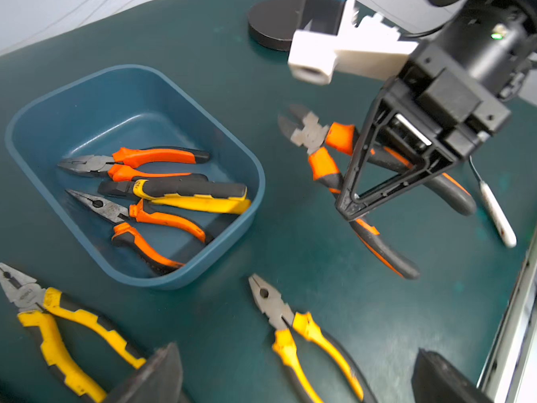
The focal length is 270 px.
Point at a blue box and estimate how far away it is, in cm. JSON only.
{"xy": [123, 108], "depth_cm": 34.1}
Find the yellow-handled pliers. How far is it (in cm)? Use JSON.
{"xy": [40, 302], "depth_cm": 23.9}
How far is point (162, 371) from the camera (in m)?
0.085
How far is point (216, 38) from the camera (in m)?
0.466
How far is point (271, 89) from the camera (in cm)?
42.8
